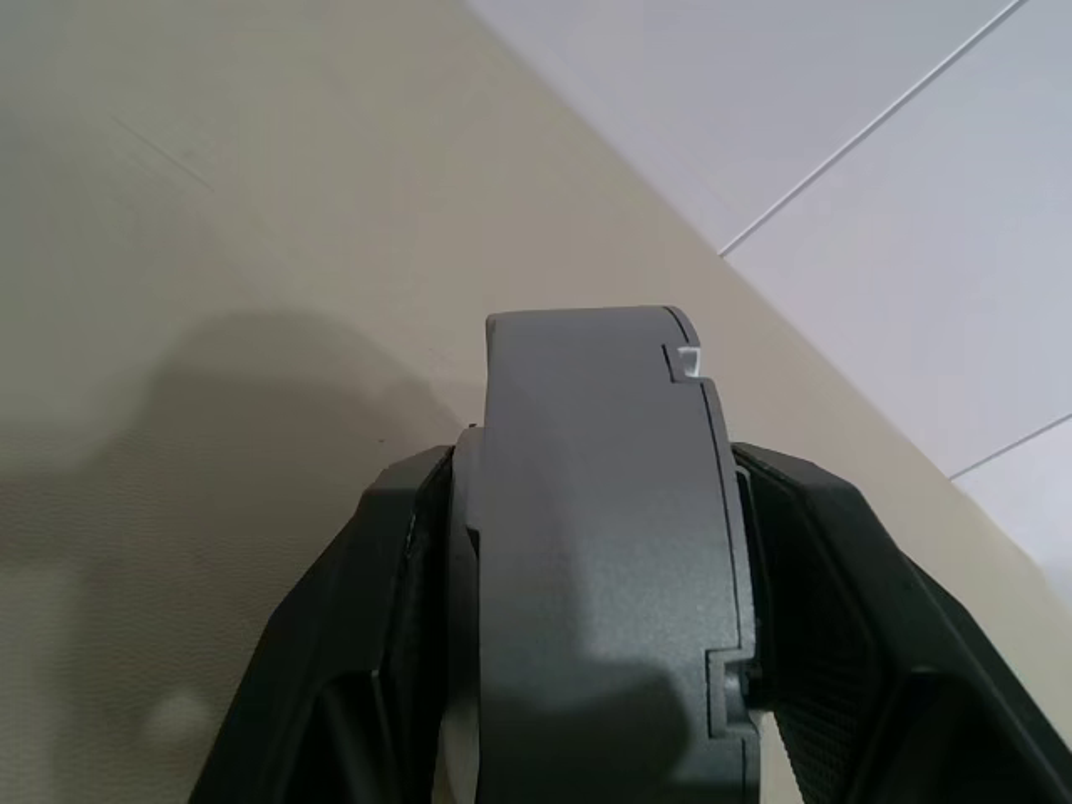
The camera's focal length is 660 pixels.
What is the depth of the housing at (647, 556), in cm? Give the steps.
Physical size ~ 2.8 cm
Edges: (479, 563), (747, 553)
Size in the image = sqrt((747 - 479)**2 + (563 - 553)**2) = 268 px
Depth = focal length * physical size / size in the image = 660 * 2.8 / 268 = 6.9 cm
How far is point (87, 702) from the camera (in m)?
0.086
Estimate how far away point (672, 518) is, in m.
0.071
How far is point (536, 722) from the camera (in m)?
0.062
